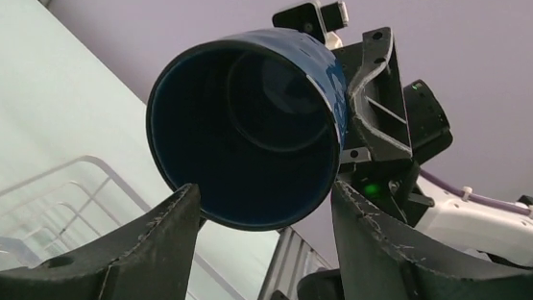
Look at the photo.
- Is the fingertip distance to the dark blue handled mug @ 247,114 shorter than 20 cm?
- Yes.
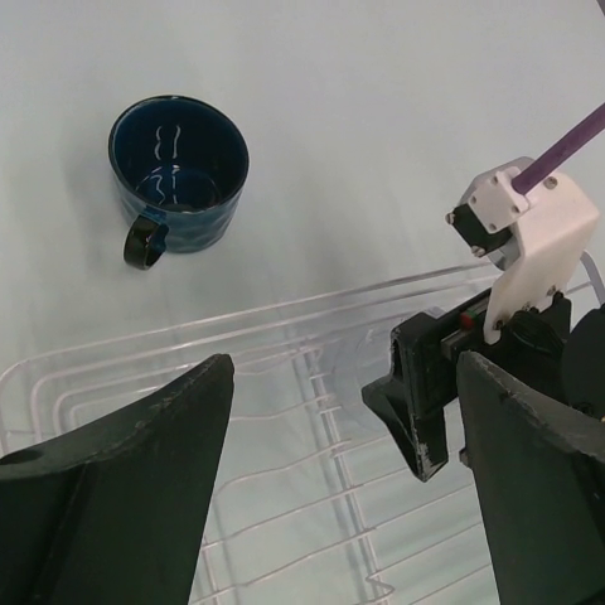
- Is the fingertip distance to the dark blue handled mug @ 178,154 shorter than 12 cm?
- No.
